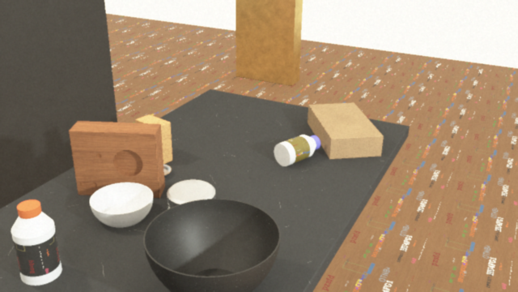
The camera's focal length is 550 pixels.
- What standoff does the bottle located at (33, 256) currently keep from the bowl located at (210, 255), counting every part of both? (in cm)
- Roughly 13.9 cm.
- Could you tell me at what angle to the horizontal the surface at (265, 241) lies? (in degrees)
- Roughly 67°.
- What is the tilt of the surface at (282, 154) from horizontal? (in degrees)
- Roughly 90°.
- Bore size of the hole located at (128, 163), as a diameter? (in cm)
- Roughly 5.3 cm.
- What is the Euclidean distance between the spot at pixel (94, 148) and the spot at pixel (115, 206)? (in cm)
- Roughly 11.0 cm.
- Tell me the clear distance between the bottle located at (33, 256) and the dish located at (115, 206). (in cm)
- Roughly 9.7 cm.
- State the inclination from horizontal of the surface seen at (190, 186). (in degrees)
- Roughly 0°.
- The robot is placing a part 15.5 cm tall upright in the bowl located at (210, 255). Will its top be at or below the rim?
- No.
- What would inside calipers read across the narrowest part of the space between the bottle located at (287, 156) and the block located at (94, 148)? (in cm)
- Roughly 23.8 cm.
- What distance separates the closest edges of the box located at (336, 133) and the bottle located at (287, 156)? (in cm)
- Roughly 1.5 cm.
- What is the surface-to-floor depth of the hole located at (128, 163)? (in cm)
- Roughly 1.3 cm.
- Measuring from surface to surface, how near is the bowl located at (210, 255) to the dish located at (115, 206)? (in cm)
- Roughly 11.6 cm.
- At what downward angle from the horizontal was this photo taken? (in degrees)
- Roughly 25°.
